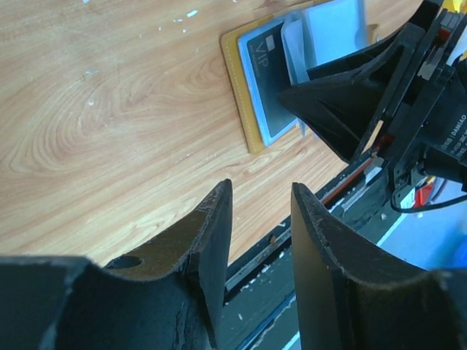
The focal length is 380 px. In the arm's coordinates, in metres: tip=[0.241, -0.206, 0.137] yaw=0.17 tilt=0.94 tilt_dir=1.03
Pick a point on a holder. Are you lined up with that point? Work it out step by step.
Holder: pixel (240, 98)
Going straight down, the gripper lands at: (126, 135)
Offset right in the picture ≈ 0.091 m
Offset up in the picture ≈ 0.019 m
Picture right, in the arm's axes = (cos(yaw), sin(yaw)) = (cos(0.17), sin(0.17)) = (0.986, 0.169)
Picture up, in the arm's axes = (-sin(yaw), cos(yaw)) = (-0.169, 0.986)
Move = offset right · picture right + offset up · picture up = 0.091 · (0.986, 0.169) + 0.019 · (-0.169, 0.986) = (0.087, 0.034) m
New position = tip + move = (0.241, -0.206) + (0.087, 0.034) = (0.328, -0.172) m
Distance to move = √(0.087² + 0.034²) = 0.093 m
Lined up (within 0.02 m)? 0.093 ≥ 0.02, so no
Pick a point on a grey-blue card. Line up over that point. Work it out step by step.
Grey-blue card: pixel (268, 76)
Going straight down, the gripper lands at: (126, 135)
Offset right in the picture ≈ 0.116 m
Offset up in the picture ≈ 0.035 m
Picture right, in the arm's axes = (cos(yaw), sin(yaw)) = (cos(0.17), sin(0.17)) = (0.986, 0.169)
Picture up, in the arm's axes = (-sin(yaw), cos(yaw)) = (-0.169, 0.986)
Move = offset right · picture right + offset up · picture up = 0.116 · (0.986, 0.169) + 0.035 · (-0.169, 0.986) = (0.108, 0.054) m
New position = tip + move = (0.241, -0.206) + (0.108, 0.054) = (0.349, -0.152) m
Distance to move = √(0.108² + 0.054²) = 0.121 m
Lined up to begin with (within 0.02 m)? 0.121 ≥ 0.02, so no
